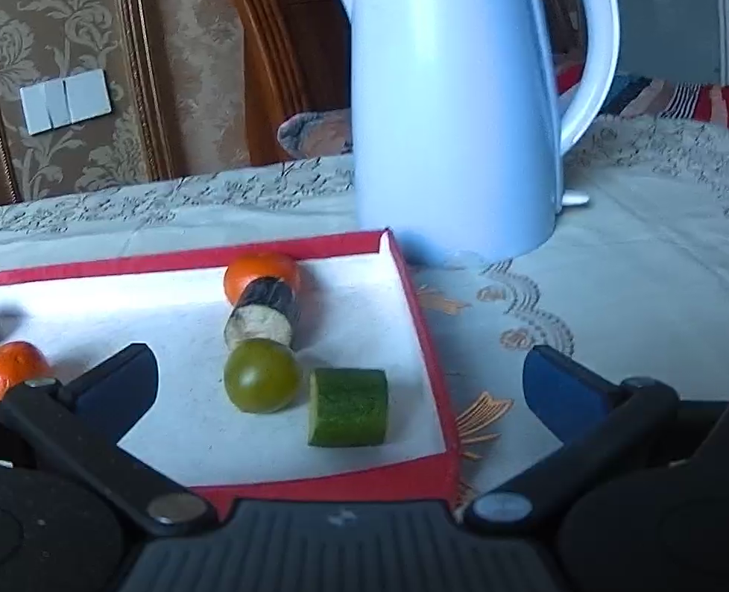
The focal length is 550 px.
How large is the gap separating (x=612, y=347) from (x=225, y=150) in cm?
114.3

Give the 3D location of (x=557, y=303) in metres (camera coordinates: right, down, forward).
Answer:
(0.111, 0.006, 0.307)

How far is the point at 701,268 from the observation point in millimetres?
312

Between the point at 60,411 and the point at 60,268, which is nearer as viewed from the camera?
the point at 60,411

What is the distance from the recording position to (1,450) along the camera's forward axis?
0.079 m

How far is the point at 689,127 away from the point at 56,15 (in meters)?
1.070

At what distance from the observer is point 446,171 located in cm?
34.6

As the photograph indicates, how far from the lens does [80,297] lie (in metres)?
0.339

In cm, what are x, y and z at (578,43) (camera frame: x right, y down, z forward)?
(107.8, -120.4, 239.1)

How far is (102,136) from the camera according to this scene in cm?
97.0

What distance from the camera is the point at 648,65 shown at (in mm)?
2992

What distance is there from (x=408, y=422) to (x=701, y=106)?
1976 mm

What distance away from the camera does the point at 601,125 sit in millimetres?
645

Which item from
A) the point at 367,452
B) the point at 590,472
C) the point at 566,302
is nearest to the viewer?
the point at 590,472

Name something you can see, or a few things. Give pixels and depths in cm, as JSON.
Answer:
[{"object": "green tomato", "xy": [262, 376], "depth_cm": 23.4}, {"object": "red-rimmed tray", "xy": [357, 319], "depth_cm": 31.1}, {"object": "patterned tablecloth", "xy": [692, 263], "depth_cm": 32.0}, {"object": "white electric kettle", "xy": [453, 85], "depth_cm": 32.5}]

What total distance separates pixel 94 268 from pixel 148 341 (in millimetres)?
73

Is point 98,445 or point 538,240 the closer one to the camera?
point 98,445

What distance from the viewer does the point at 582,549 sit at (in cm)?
5.2
